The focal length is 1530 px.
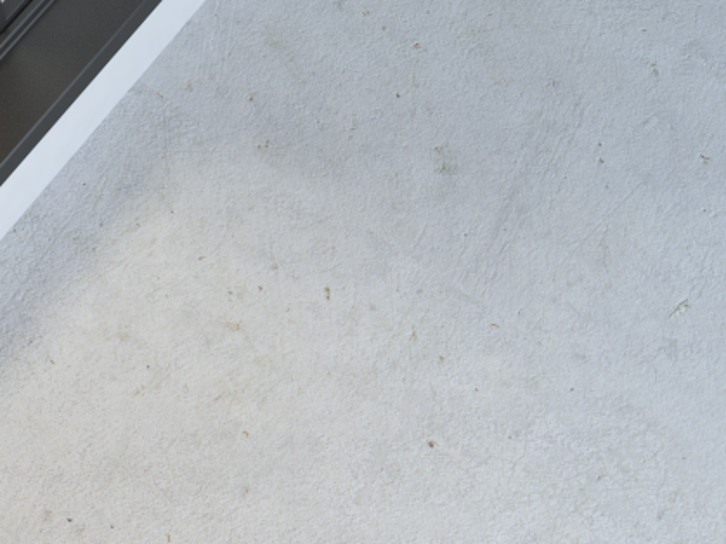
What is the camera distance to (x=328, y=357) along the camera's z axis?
1786 millimetres

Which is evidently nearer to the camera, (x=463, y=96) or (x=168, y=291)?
(x=168, y=291)

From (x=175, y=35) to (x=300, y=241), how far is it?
0.30m

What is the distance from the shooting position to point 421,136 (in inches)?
75.1

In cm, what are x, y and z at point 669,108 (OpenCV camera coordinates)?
(39, -21, 196)

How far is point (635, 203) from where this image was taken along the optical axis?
1899 millimetres

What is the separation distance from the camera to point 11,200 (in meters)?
1.77

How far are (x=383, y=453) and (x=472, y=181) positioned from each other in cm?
36

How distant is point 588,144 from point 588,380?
312 millimetres

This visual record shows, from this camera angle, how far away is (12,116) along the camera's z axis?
1713 millimetres

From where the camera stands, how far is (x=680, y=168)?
192 cm

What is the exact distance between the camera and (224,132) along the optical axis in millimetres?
1883

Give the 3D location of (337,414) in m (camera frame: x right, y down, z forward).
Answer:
(-0.03, 0.16, 1.76)

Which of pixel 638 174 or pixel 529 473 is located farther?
pixel 638 174

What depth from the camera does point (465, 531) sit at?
1.72 meters

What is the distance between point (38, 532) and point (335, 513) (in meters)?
0.32

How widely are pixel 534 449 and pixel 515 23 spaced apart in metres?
0.57

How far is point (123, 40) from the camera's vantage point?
5.88 feet

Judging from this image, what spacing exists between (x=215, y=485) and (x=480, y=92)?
0.60 m

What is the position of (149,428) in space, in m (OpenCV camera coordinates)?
(-0.24, 0.18, 1.74)
